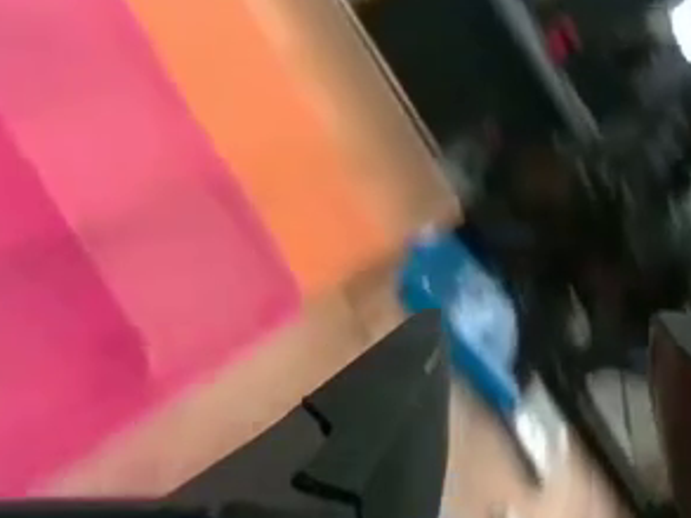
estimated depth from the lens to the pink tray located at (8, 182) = 27.2cm
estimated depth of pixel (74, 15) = 32.8cm
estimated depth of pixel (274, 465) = 6.6cm
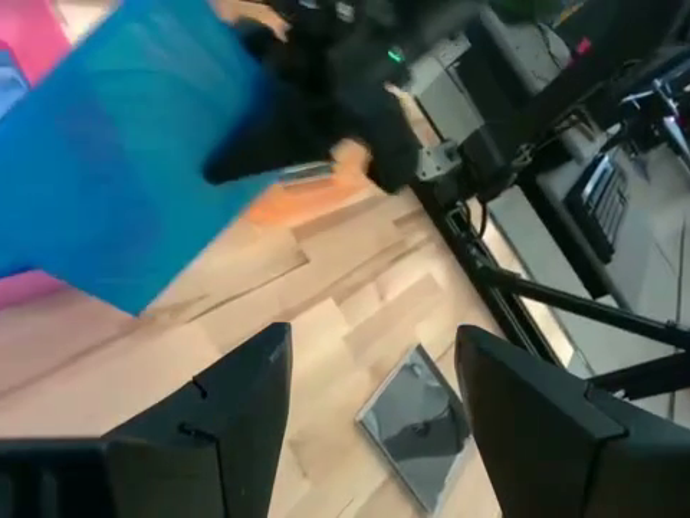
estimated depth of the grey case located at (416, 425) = 52.2cm
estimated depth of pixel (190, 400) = 6.7cm
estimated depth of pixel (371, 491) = 44.8cm
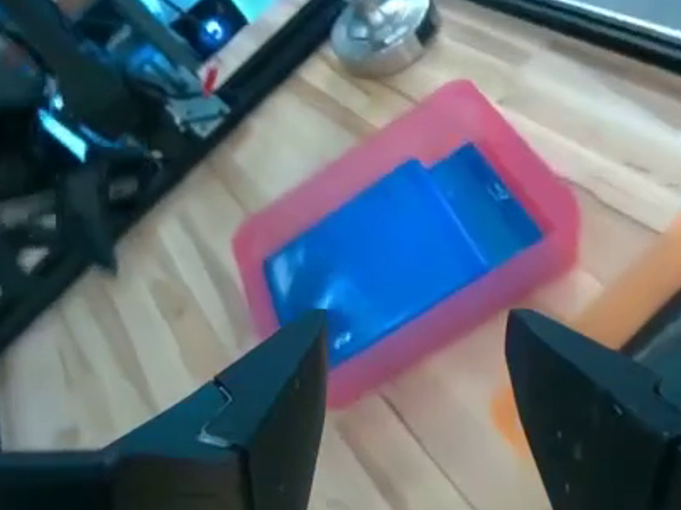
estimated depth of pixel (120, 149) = 39.9cm
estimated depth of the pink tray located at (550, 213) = 40.4cm
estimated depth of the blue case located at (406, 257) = 44.7cm
